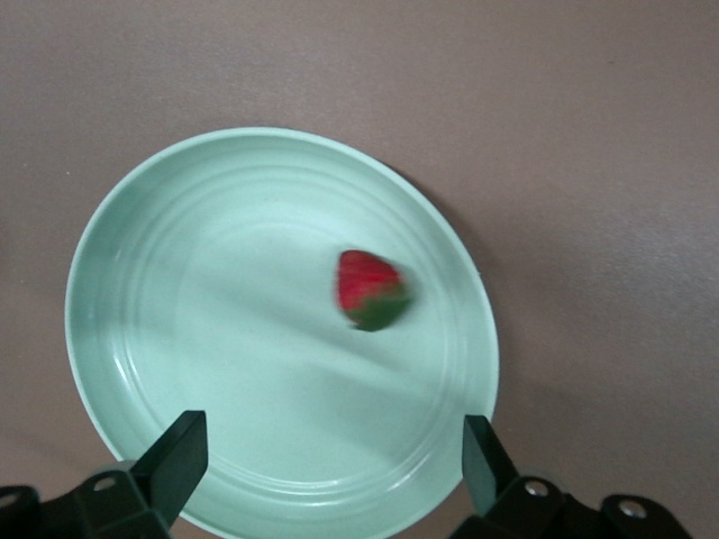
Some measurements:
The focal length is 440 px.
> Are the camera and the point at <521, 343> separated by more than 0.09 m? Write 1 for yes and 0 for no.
1
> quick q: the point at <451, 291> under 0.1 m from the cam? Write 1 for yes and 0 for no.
0
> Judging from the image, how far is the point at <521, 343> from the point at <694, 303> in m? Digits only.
0.072
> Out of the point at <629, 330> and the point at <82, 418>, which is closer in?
point at <629, 330>
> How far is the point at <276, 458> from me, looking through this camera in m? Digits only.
0.226
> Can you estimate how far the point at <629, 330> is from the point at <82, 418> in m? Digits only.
0.291
